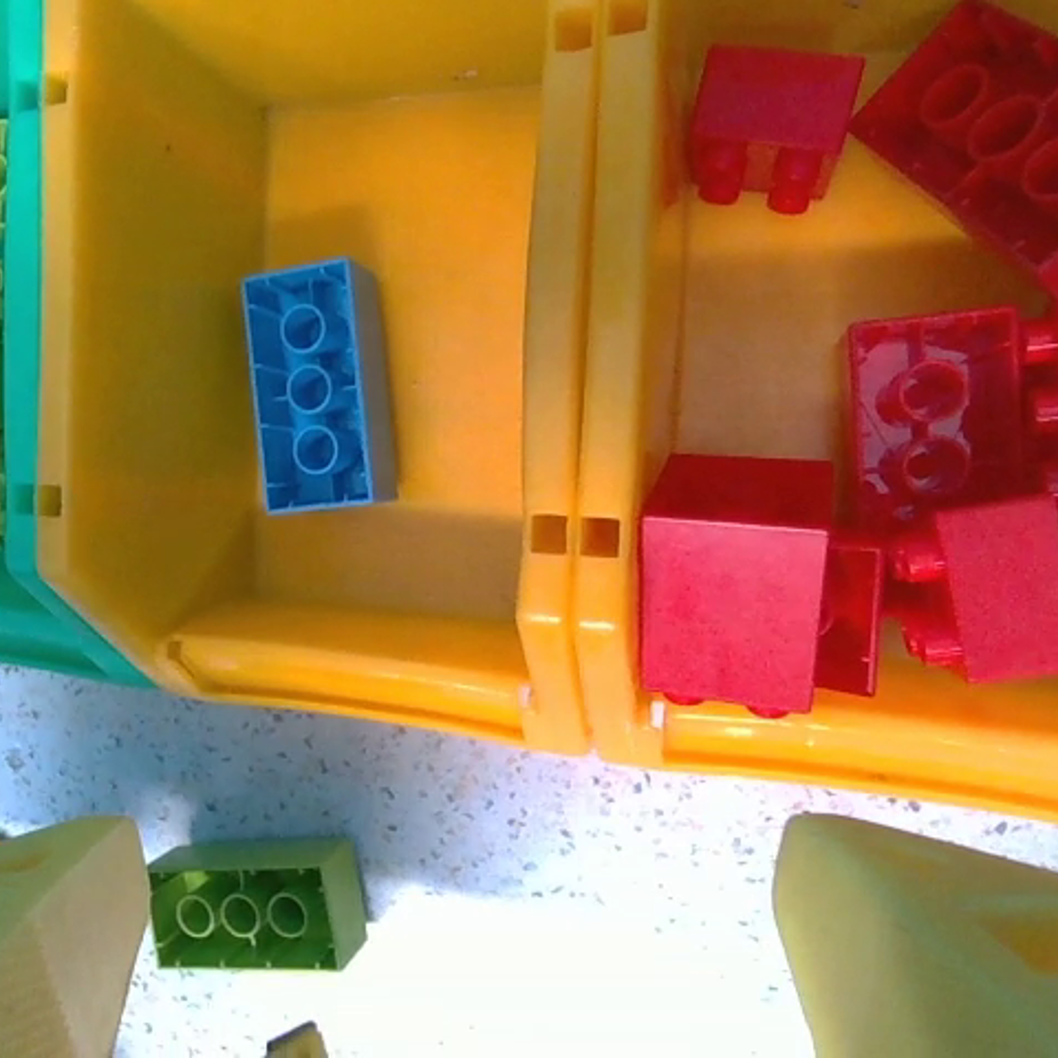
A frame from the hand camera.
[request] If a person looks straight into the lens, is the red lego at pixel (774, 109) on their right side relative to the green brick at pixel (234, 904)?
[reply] no
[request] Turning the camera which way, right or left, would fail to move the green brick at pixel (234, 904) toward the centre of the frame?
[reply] right
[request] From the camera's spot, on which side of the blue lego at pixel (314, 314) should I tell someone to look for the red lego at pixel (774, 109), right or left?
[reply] right
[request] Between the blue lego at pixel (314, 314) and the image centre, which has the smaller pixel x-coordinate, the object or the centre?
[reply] the object
